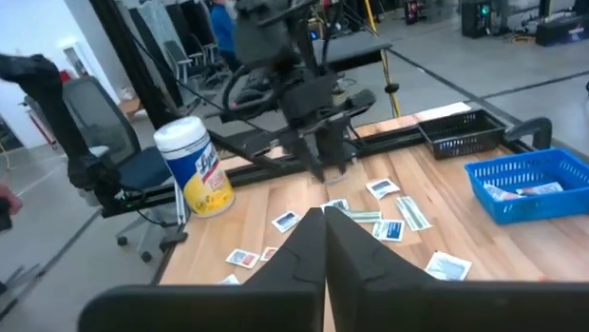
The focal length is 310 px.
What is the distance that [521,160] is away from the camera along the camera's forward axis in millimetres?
518

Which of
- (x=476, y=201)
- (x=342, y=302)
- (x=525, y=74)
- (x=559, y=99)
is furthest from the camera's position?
(x=525, y=74)

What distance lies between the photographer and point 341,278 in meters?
0.08

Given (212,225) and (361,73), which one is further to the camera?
(361,73)

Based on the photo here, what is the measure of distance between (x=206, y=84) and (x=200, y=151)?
4.88 metres

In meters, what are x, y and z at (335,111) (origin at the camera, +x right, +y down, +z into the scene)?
(0.055, -0.072, 0.410)

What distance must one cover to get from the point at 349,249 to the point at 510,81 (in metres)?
3.59

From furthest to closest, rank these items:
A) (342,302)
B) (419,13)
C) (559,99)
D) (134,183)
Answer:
1. (419,13)
2. (559,99)
3. (134,183)
4. (342,302)

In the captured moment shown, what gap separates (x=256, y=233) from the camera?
24.04 inches

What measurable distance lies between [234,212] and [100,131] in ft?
6.00

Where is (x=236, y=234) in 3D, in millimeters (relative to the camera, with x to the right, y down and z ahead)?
(-119, 139, 625)

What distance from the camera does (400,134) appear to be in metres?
0.77

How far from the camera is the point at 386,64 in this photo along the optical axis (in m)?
1.27

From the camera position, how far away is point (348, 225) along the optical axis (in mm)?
87

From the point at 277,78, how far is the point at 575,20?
14.265 feet

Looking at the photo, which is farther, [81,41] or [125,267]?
[81,41]

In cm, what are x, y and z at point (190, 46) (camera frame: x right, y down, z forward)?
(-183.4, -211.1, 541.2)

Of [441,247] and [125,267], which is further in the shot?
[125,267]

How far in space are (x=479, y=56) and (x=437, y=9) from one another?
2.51m

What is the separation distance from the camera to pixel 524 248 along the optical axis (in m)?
0.43

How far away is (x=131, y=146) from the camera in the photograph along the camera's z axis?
2171 mm

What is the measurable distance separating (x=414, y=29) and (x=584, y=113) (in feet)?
13.06

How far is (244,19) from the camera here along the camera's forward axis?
34.3cm
